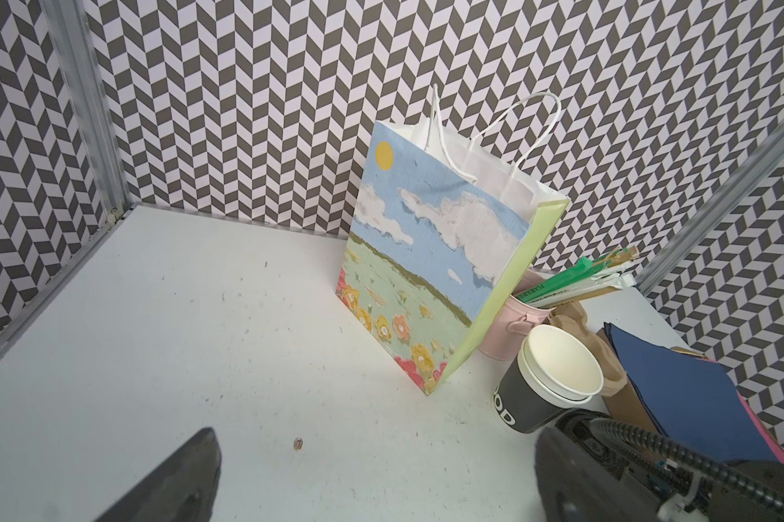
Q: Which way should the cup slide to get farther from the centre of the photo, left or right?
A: right
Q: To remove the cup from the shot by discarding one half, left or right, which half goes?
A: right
